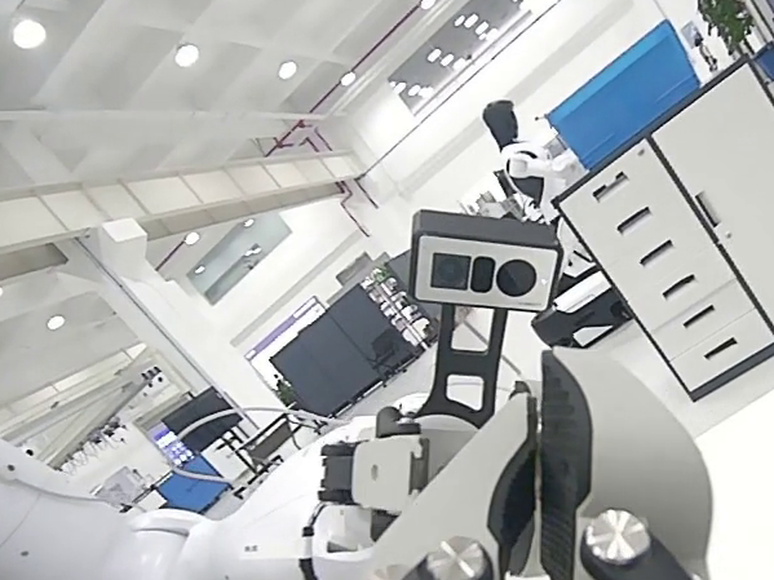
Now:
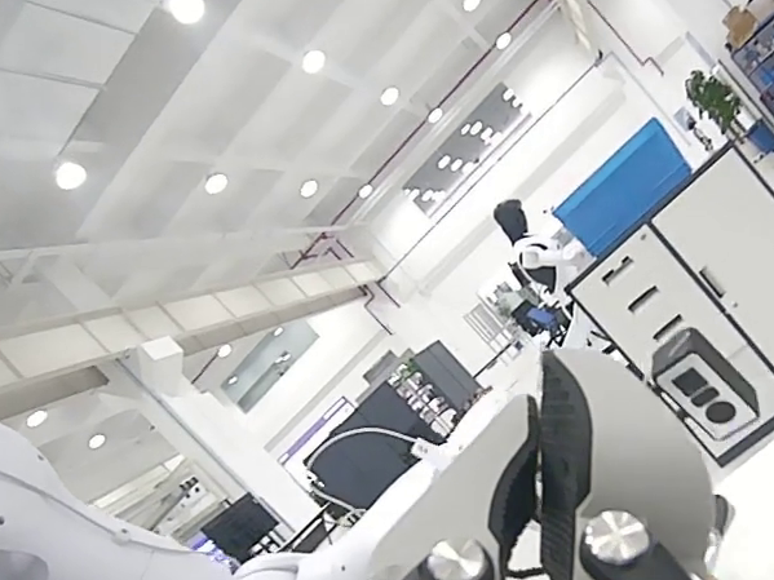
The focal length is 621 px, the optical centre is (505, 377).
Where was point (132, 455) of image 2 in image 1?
[92, 339]
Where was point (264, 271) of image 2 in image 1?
[236, 157]
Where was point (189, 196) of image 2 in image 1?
[157, 67]
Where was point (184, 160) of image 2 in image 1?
[153, 26]
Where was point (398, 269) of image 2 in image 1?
[378, 167]
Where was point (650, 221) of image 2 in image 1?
[650, 136]
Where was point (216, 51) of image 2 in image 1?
out of view
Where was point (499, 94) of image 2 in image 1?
out of view
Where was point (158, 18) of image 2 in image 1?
out of view
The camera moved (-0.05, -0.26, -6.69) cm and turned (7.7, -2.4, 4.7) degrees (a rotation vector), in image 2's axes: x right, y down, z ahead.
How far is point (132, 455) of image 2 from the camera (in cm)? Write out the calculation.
In image 1: (92, 339)
Lens distortion: too large to triangulate
Depth by eye: about 530.3 cm
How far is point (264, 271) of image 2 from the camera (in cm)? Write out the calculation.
In image 1: (236, 157)
Lens distortion: small
Without the rotation = (236, 157) rotated by (-7.7, 2.4, -4.7) degrees = (262, 270)
Shift in x = 262 - 264 = -2 px, too small to triangulate
Depth by eye: about 616.6 cm
